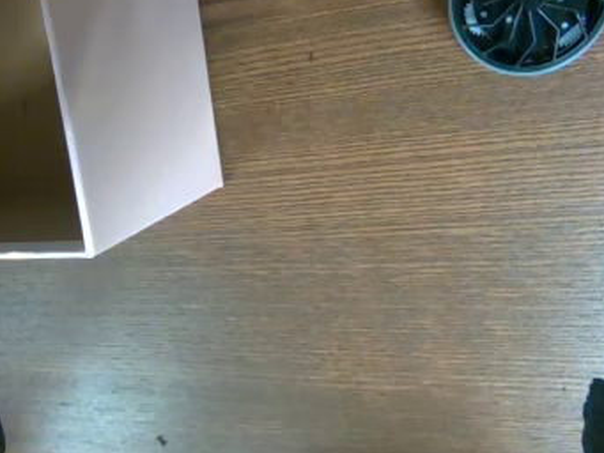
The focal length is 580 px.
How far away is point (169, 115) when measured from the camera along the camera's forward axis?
0.716ft

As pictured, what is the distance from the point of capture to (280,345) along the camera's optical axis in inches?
11.21

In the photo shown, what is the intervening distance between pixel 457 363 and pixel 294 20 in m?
0.167

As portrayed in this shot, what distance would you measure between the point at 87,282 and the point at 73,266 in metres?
0.011

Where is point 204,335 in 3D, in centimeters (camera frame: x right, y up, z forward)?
(-5.0, -5.6, 29.5)

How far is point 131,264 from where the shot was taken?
11.56 inches

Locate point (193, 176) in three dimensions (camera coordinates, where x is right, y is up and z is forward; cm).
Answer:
(-4.6, 2.1, 23.9)

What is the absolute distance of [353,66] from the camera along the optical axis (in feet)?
0.777

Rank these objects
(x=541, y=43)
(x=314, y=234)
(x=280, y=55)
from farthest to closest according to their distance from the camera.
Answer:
(x=314, y=234)
(x=280, y=55)
(x=541, y=43)

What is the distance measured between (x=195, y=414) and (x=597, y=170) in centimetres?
22.8

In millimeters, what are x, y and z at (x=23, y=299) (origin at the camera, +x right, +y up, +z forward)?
(-158, -42, 320)

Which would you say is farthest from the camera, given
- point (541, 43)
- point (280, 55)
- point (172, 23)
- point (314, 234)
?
point (314, 234)

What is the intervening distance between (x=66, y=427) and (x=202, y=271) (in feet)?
0.475

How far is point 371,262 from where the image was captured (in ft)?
0.854

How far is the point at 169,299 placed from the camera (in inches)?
11.59

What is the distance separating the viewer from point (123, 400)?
0.322 meters

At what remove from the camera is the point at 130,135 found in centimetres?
19.2

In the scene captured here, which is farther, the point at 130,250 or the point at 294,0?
the point at 130,250

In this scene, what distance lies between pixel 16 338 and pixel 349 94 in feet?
0.786

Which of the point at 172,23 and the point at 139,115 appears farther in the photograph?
the point at 172,23

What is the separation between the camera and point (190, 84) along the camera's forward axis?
23.8cm

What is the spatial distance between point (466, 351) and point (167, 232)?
15.1 centimetres

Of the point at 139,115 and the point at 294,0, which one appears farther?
the point at 294,0
